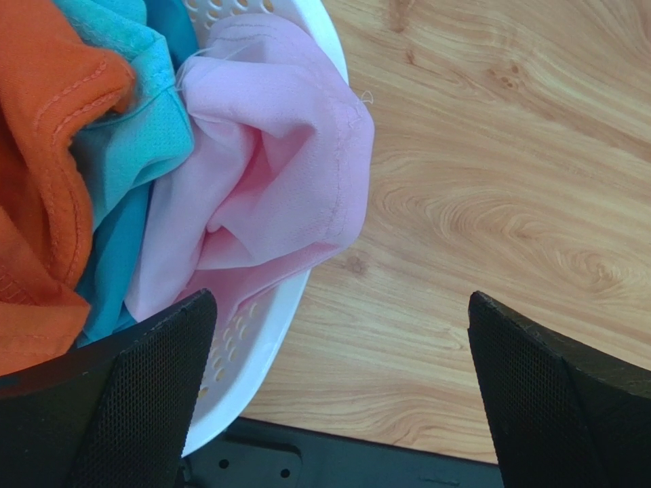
the white perforated plastic basket @ [262, 331]-pixel [144, 419] closer to camera ... pixel [144, 419]
pixel [217, 327] depth from viewpoint ... 9.0 inches
true distance pixel [360, 305] to the white perforated plastic basket @ [262, 331] ... 4.5 inches
distance pixel [632, 430] to pixel [578, 130] ... 12.3 inches
direct distance pixel [144, 419]–pixel [192, 149] ... 4.3 inches
pixel [468, 262] to pixel [217, 327] straight line ... 7.1 inches
pixel [192, 149] depth ... 7.0 inches
